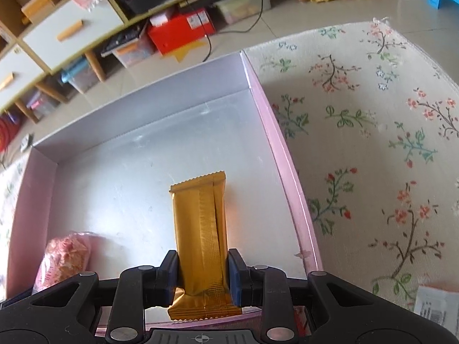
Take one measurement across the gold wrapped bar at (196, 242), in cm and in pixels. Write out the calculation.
Actual size: about 6.7 cm
Edges: (190, 179), (205, 318)
Size in the image = sqrt((205 - 190)^2 + (318 - 179)^2) = 140 px
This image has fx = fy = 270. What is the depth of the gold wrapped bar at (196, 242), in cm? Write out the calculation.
Depth = focal length * actual size / size in the image = 270 * 6.7 / 140 = 12.9 cm
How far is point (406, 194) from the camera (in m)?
0.14
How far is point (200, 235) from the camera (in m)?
0.12
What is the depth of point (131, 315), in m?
0.07
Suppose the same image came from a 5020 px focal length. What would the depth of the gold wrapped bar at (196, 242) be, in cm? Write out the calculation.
Depth = focal length * actual size / size in the image = 5020 * 6.7 / 140 = 240.2 cm
